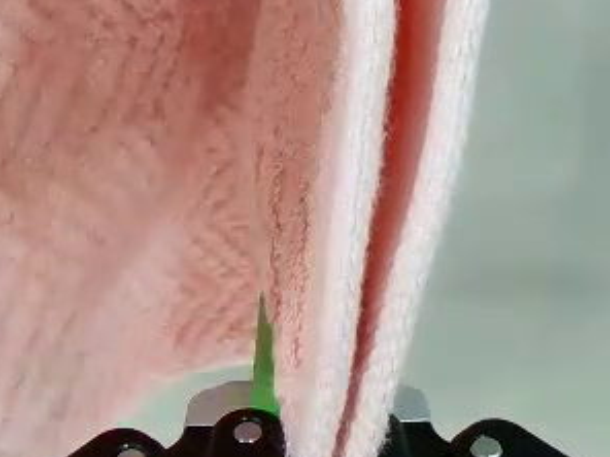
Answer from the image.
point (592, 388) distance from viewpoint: 50.9 cm
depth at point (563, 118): 45.8 cm
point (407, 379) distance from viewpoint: 53.5 cm
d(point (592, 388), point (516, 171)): 17.3 cm
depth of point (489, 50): 45.7 cm
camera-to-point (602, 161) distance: 46.1 cm
